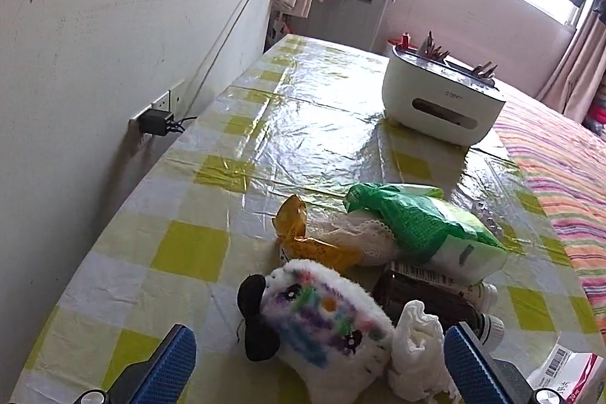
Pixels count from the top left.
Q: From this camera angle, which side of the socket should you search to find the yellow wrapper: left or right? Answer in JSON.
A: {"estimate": "right"}
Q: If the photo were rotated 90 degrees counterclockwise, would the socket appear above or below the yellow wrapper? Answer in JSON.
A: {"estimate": "below"}
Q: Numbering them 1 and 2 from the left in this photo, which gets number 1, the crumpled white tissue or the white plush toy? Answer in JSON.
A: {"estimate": "the white plush toy"}
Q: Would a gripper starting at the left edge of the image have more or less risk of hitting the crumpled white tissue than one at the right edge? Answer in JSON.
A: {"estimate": "less"}
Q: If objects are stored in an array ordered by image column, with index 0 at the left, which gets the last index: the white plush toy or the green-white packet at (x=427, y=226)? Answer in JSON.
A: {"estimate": "the green-white packet"}
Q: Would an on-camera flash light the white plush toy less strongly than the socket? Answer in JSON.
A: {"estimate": "no"}
